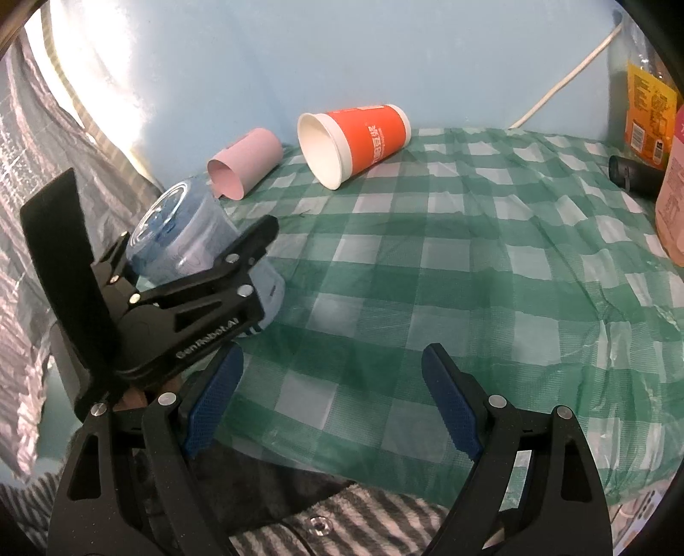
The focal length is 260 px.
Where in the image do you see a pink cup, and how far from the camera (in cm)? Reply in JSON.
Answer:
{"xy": [246, 165], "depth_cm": 31.2}

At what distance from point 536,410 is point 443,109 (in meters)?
0.356

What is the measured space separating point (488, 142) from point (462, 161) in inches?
2.41

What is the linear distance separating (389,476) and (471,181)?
245 millimetres

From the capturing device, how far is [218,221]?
0.144m

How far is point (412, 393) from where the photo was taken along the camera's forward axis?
0.129 metres

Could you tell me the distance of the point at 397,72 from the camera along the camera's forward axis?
26.1cm

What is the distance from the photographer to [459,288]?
0.517 ft

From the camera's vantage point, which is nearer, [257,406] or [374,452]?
[374,452]

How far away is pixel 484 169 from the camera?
8.64 inches

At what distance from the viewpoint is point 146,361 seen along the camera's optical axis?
0.087 m

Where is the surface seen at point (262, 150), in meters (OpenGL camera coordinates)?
(-0.096, 0.177, -0.327)

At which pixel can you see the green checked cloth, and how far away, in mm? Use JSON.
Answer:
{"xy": [449, 265], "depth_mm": 171}

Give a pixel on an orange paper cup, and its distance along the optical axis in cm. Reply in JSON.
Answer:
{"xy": [355, 137], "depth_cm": 22.9}

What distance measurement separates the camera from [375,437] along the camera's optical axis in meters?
0.121

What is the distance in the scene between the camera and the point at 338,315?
0.583 feet

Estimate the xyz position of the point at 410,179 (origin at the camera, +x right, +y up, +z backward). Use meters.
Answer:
(0.080, 0.100, -0.246)

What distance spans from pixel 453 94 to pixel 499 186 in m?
0.166

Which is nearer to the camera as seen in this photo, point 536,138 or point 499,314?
point 499,314

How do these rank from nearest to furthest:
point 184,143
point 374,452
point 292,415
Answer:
point 374,452 < point 292,415 < point 184,143
